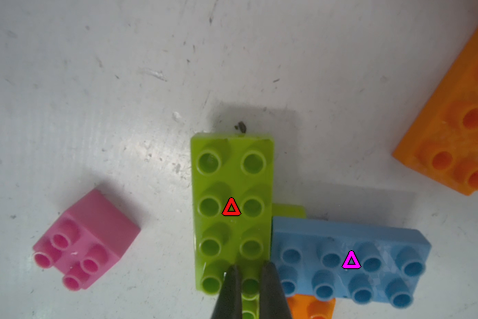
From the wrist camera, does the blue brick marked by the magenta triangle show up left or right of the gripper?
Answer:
right
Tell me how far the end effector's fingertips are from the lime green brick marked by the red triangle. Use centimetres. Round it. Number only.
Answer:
3
